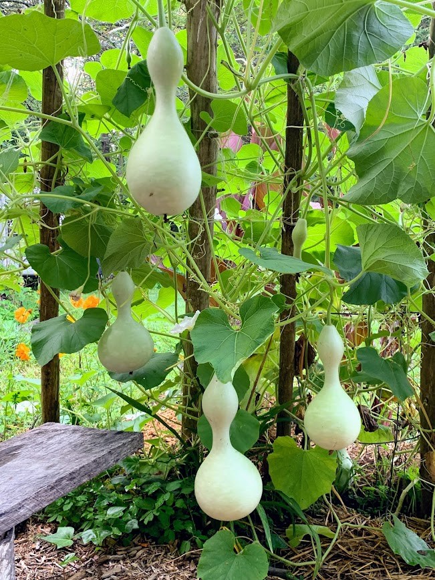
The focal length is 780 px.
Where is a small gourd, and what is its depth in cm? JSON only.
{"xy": [164, 139], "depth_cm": 152.4}
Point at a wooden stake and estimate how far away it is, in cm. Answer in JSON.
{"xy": [287, 244], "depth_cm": 242.8}
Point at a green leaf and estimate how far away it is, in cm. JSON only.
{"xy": [279, 261], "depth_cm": 188.8}
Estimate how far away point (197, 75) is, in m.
2.58
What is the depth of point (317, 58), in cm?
186.4
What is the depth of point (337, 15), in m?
1.80
